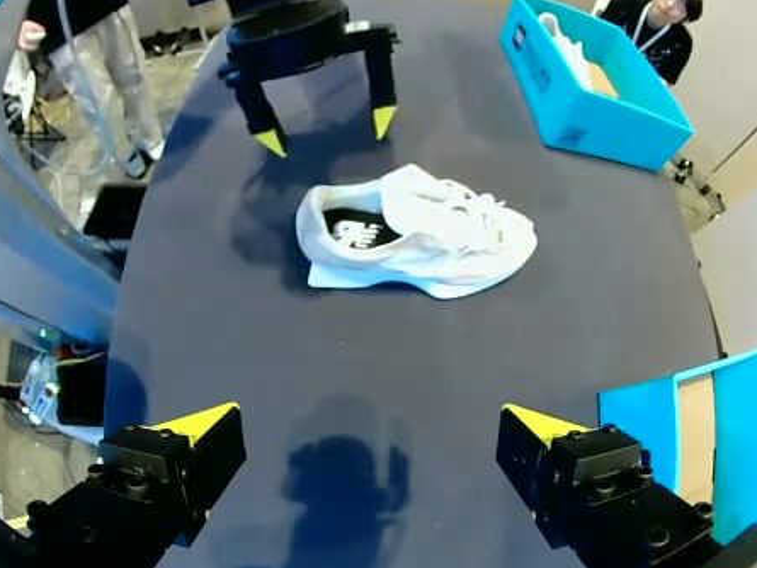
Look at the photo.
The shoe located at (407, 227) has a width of 4.9 in.
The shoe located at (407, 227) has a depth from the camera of 14.0 in.
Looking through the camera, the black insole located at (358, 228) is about 15.9 in away.
